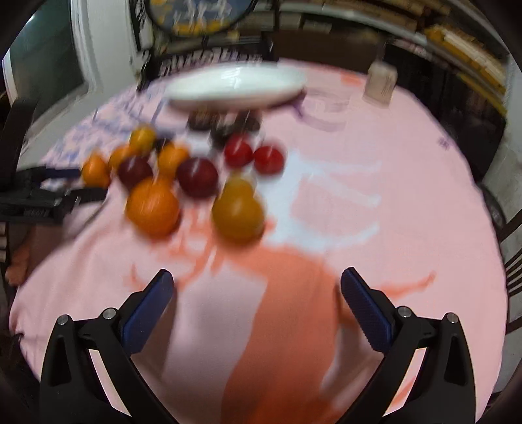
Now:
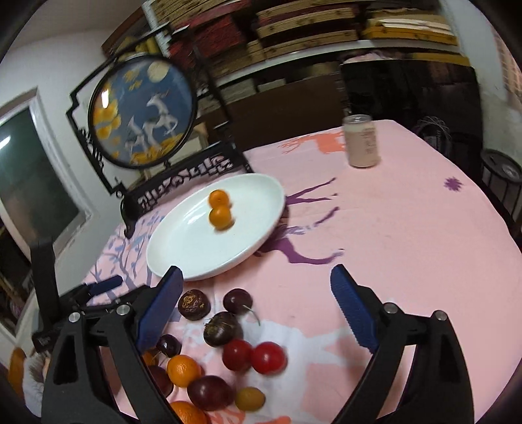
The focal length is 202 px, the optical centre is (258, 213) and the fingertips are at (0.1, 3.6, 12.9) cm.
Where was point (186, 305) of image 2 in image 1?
[198, 118]
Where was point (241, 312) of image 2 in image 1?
[249, 128]
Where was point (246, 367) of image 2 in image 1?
[244, 163]
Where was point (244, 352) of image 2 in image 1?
[246, 152]
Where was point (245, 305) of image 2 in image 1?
[253, 126]
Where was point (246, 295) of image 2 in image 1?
[255, 122]
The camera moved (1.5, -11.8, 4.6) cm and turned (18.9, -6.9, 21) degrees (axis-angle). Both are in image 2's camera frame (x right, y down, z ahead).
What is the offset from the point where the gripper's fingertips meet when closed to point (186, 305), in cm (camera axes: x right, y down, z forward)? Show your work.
Match in image 1: (198, 118)
Lens distortion: too large to triangulate
Depth by eye: about 21.0 cm
Right of the camera: about -8.5 cm
Down from the camera: about 11.0 cm
From the fingertips = (right, down, depth) - fingertips = (-8.5, 11.0, 21.0) - (0.1, 3.6, 12.9) = (-8.6, 7.4, 8.1) cm
Would the fingertips close on that exact spot? no
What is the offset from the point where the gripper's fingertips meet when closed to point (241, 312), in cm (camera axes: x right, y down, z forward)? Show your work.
Match in image 1: (249, 128)
Lens distortion: too large to triangulate
Depth by eye: about 19.5 cm
Right of the camera: about -1.7 cm
Down from the camera: about 10.5 cm
From the fingertips = (right, down, depth) - fingertips = (-1.7, 10.5, 19.5) - (0.1, 3.6, 12.9) = (-1.8, 6.9, 6.6) cm
Would the fingertips close on that exact spot? no
